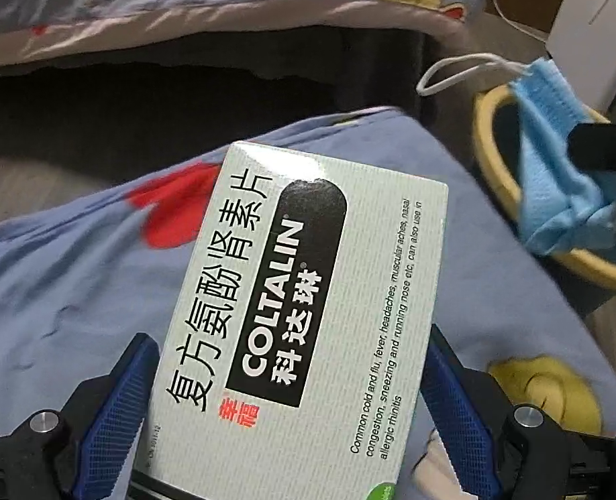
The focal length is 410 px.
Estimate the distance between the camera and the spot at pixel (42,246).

Close to 10 inches.

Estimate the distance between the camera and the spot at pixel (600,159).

Close to 5 inches.

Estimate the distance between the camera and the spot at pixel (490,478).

Close to 3 inches.

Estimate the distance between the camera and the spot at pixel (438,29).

Close to 13 inches.

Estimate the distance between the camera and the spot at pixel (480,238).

Close to 12 inches.

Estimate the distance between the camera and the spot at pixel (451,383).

Close to 4 inches.

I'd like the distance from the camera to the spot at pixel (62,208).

The camera is 11 inches from the spot at pixel (62,208).

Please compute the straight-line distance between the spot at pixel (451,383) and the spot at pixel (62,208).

approx 11 inches

